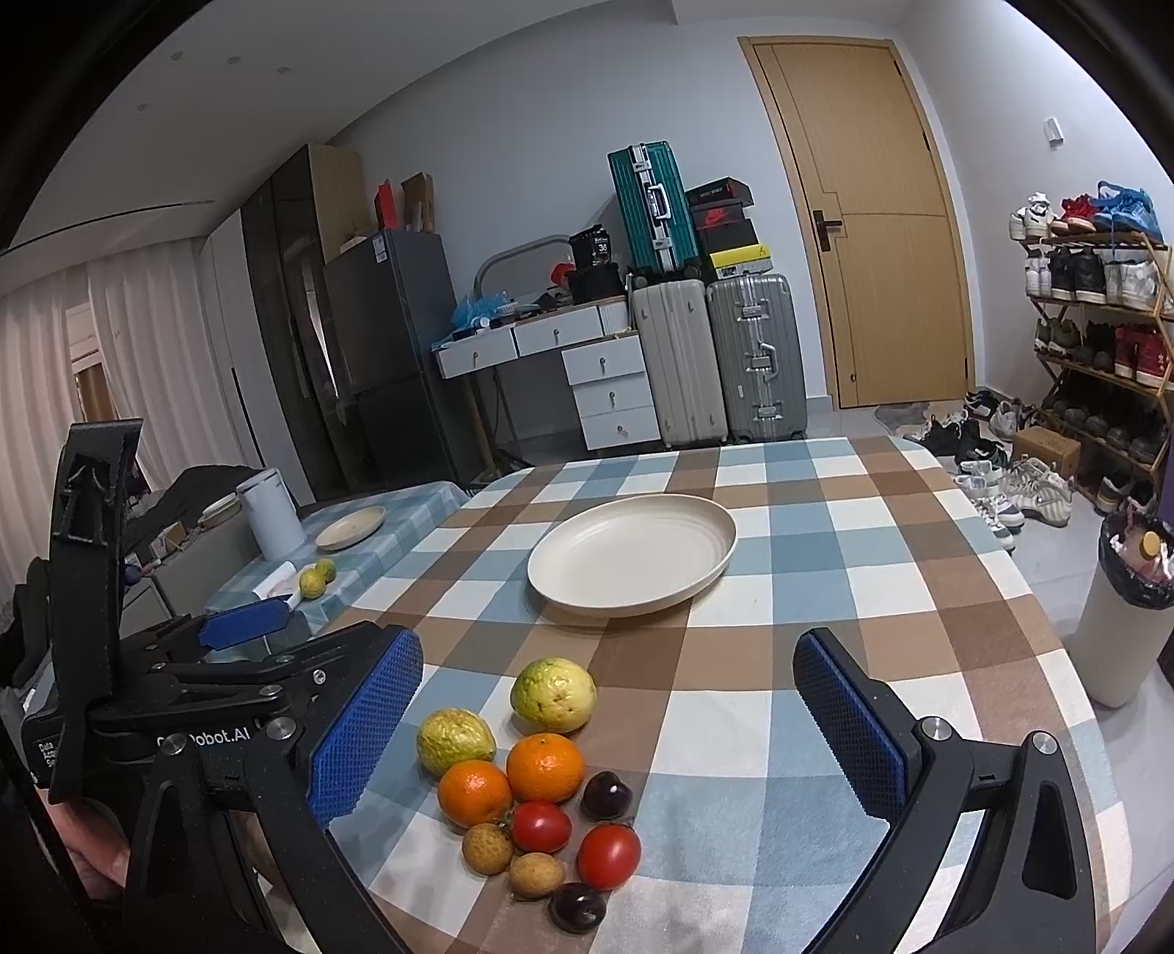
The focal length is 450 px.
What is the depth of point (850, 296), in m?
1.913
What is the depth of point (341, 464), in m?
2.511
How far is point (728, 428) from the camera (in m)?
1.914
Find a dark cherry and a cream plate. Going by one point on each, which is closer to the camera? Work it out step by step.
Dark cherry: at (605, 796), depth ≈ 19.5 cm
Cream plate: at (650, 551), depth ≈ 44.0 cm
Compare the depths: 19.5 < 44.0
Answer: dark cherry
